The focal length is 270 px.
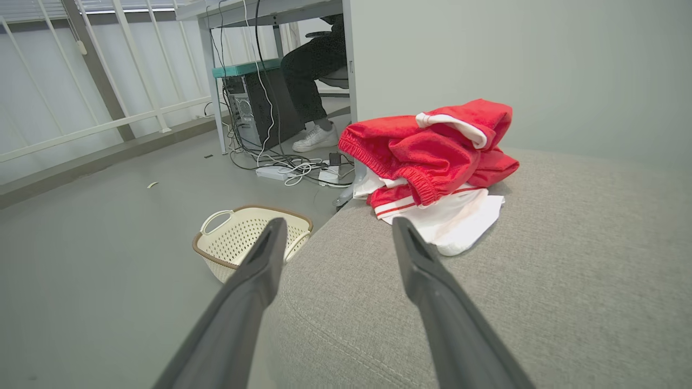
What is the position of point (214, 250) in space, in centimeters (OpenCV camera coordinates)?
(-36.9, 12.3, 74.0)

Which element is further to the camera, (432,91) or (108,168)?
(108,168)

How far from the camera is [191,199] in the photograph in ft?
4.10

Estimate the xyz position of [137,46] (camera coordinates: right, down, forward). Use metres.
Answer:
(-1.397, -1.076, 1.700)

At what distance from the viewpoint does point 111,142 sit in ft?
5.92

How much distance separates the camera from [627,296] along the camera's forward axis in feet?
0.66

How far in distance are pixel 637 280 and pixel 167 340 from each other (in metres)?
0.83

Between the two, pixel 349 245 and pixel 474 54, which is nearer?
pixel 349 245

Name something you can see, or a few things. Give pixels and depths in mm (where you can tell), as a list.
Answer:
- white shoe (316, 137): 1584 mm
- desk (270, 11)
- computer tower (254, 108): 1494 mm

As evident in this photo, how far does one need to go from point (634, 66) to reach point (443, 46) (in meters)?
0.42

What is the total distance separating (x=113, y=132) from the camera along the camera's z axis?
1789 millimetres

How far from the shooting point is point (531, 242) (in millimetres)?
261

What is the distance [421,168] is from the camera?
0.979 feet

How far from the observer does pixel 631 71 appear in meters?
0.53

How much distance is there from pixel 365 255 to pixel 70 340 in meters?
0.87

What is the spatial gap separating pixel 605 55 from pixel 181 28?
2.36m

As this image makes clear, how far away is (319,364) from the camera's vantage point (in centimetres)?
22.4

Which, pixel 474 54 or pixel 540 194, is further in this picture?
pixel 474 54
